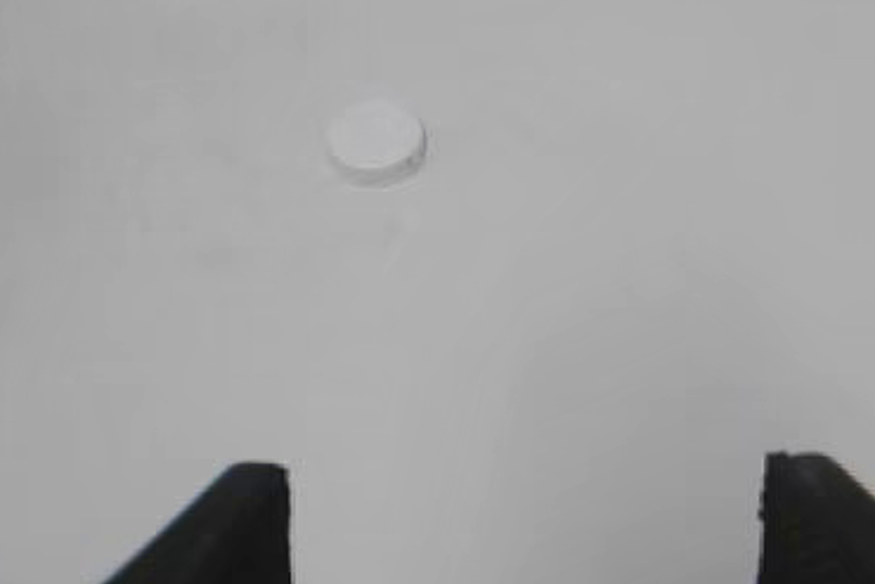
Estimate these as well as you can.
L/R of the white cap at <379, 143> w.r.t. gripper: left
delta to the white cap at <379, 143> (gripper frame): left 5.4 cm, down 6.1 cm, forward 35.2 cm
